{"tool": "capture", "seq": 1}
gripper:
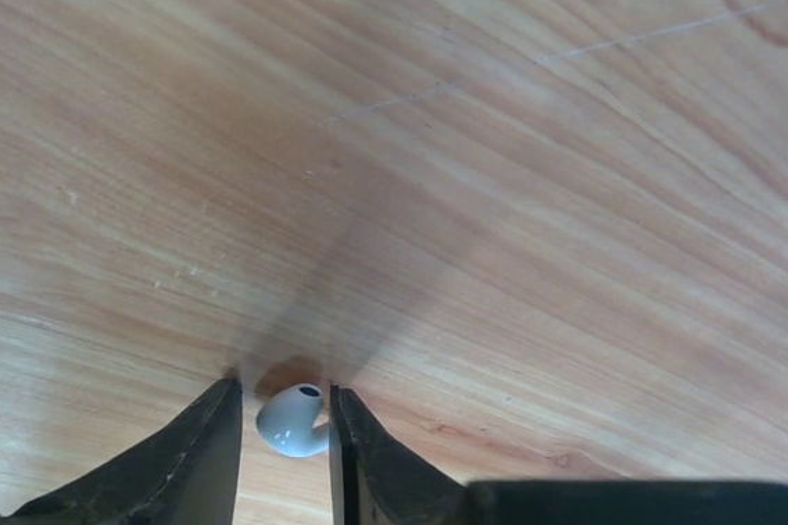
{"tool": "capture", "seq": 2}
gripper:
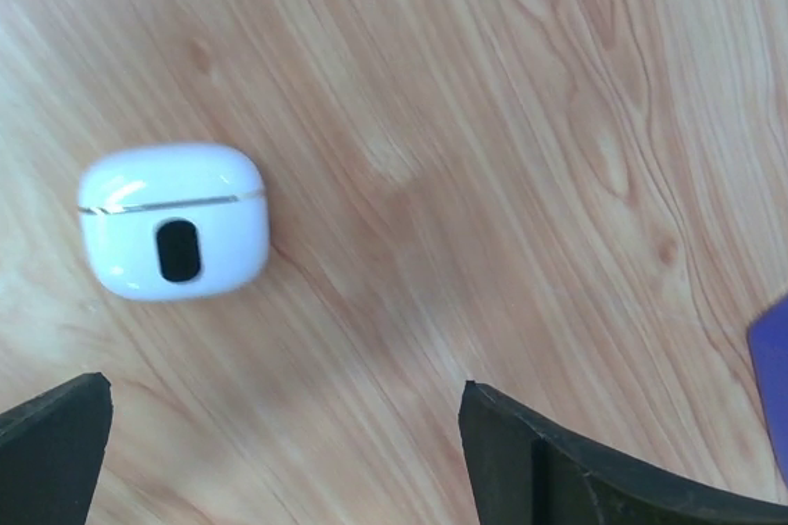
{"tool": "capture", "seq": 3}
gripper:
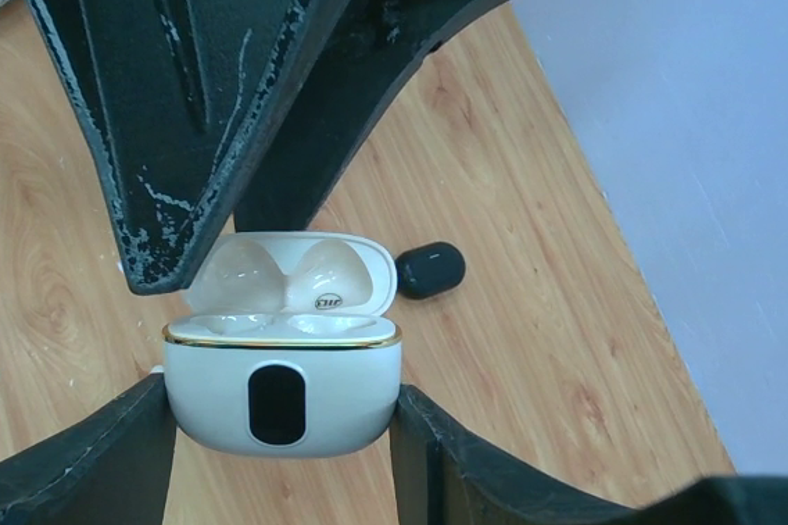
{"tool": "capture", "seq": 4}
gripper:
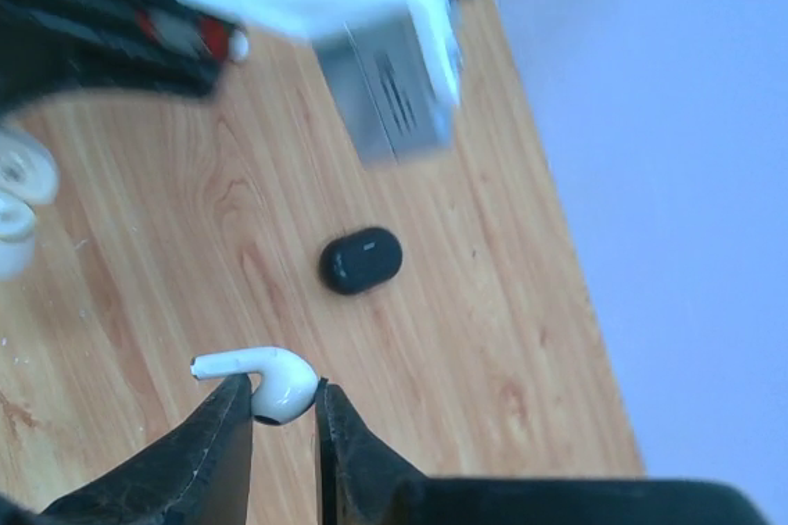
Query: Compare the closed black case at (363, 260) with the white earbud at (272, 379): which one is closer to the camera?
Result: white earbud
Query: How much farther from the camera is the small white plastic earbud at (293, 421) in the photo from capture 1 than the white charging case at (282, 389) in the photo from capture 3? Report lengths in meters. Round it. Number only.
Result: 0.03
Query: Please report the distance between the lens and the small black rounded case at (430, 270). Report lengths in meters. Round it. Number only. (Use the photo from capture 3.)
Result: 0.45
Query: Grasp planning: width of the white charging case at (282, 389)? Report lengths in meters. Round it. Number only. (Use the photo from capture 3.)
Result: 0.05
